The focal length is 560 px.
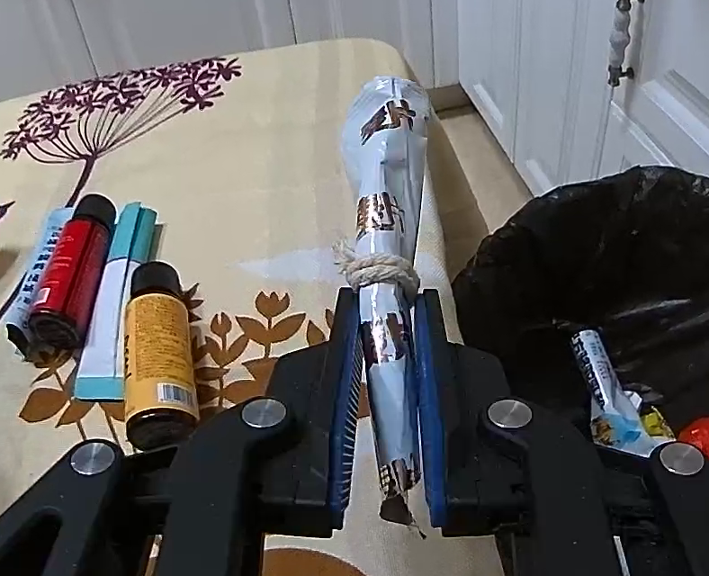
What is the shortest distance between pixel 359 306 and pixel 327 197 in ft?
0.421

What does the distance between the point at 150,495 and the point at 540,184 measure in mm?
909

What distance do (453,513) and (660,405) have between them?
323mm

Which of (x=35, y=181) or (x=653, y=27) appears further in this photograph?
(x=653, y=27)

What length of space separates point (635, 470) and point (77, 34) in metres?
1.192

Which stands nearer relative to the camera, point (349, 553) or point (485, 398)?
point (485, 398)

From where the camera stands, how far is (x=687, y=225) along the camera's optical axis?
1.037 feet

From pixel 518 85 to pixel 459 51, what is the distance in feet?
1.113

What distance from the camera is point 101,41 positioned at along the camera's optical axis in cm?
97.2

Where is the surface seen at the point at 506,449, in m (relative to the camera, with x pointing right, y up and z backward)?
(0.021, -0.024, -0.077)

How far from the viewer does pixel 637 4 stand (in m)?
0.455

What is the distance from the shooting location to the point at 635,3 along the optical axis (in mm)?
455

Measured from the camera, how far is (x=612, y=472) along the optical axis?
74mm

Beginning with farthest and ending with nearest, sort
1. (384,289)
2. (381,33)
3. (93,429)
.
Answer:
(381,33) > (93,429) > (384,289)

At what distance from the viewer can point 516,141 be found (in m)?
0.951

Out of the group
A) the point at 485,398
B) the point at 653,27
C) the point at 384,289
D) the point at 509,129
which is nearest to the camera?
the point at 485,398

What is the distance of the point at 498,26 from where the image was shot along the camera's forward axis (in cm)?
86.7

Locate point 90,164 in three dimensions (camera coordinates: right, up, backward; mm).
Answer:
(-148, 62, -278)

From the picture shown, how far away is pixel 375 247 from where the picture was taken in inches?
4.64

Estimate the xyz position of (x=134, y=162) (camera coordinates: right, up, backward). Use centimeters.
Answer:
(-11.7, 6.2, -27.2)

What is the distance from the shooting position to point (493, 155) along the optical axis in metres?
1.114

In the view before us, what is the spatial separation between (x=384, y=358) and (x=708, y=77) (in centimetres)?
47.6
